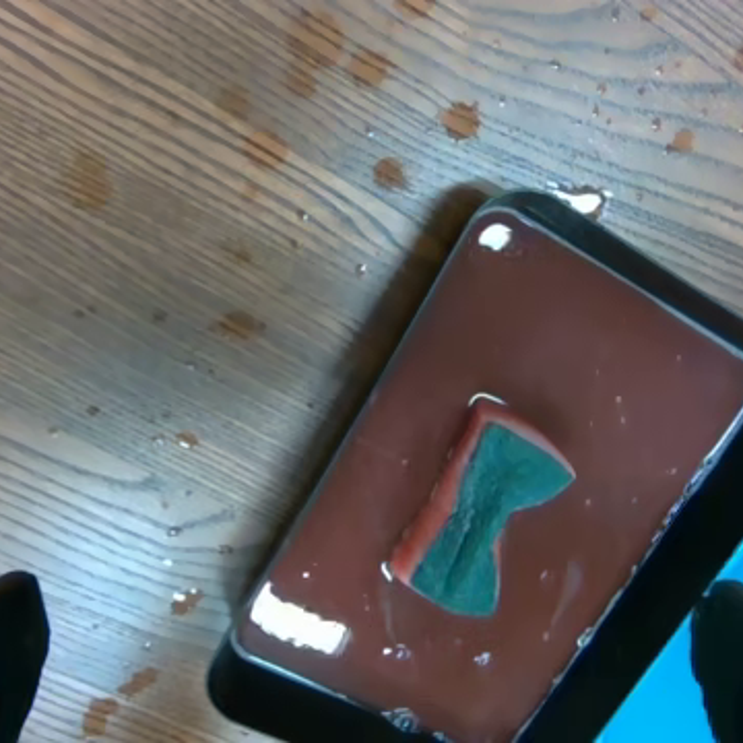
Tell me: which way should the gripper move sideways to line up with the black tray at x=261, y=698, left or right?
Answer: Left
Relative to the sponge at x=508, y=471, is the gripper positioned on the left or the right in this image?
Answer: Left
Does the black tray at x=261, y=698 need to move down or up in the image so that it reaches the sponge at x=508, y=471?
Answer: Up
